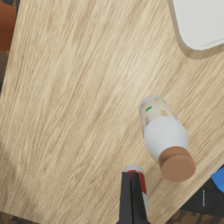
straight-line distance the bottle at (x=166, y=139) to the point at (x=59, y=73) (cm): 19
the bottle at (x=166, y=139) distance from lens (cm): 15
estimated depth of the point at (x=59, y=73) (cm): 25
sensor-to-point at (x=5, y=131) distance (cm): 30
the point at (x=185, y=116) depth value (cm): 26
3D distance between the point at (x=20, y=132) and the point at (x=185, y=116) (cm): 31
the point at (x=93, y=197) camera range (cm): 36
